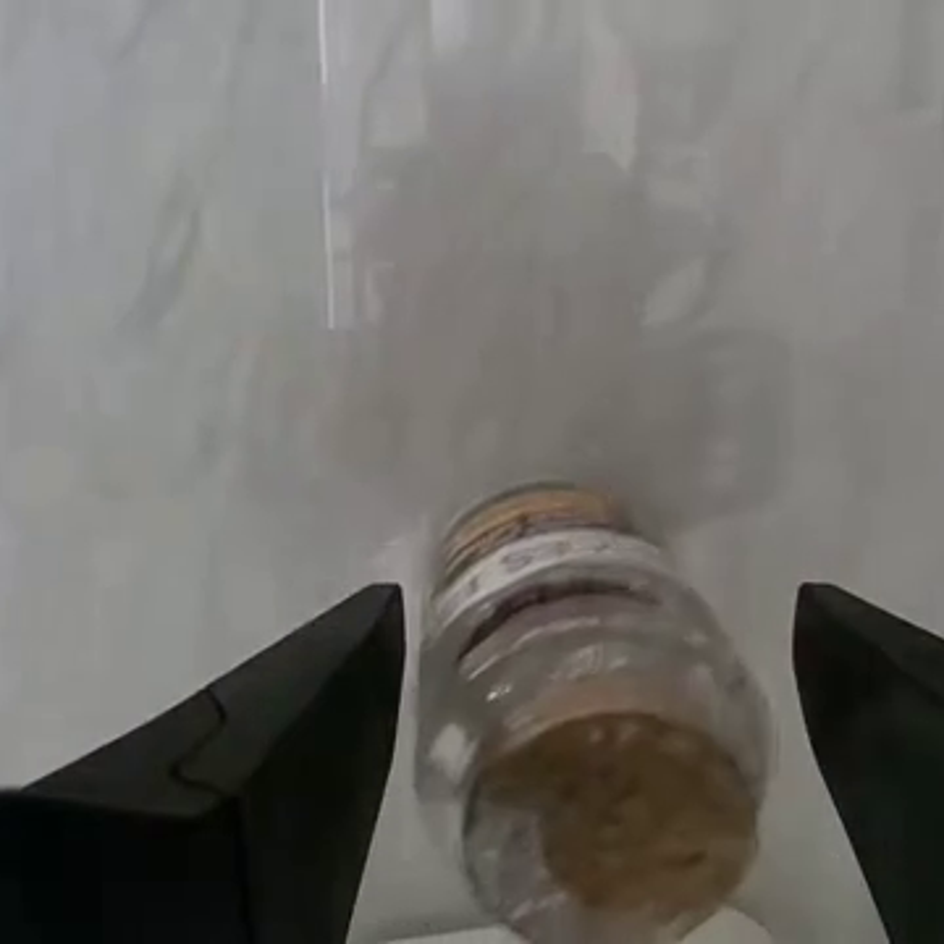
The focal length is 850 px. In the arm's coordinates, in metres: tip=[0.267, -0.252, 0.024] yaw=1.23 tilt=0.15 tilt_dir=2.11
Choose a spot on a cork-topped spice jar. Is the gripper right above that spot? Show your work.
Cork-topped spice jar: at (588, 722)
Going straight down, the gripper lands at: (608, 628)
Offset right in the picture ≈ -0.006 m
Offset up in the picture ≈ 0.003 m
Picture right, in the arm's axes = (cos(yaw), sin(yaw)) = (cos(1.23), sin(1.23)) = (0.334, 0.942)
Picture up, in the arm's axes = (-sin(yaw), cos(yaw)) = (-0.942, 0.334)
Move = offset right · picture right + offset up · picture up = -0.006 · (0.334, 0.942) + 0.003 · (-0.942, 0.334) = (-0.005, -0.005) m
Target = tip + move = (0.267, -0.252) + (-0.005, -0.005) = (0.262, -0.257) m
Distance to move = √((-0.005)² + (-0.005)²) = 0.007 m
Lined up (within 0.02 m)? 0.007 < 0.02, so yes
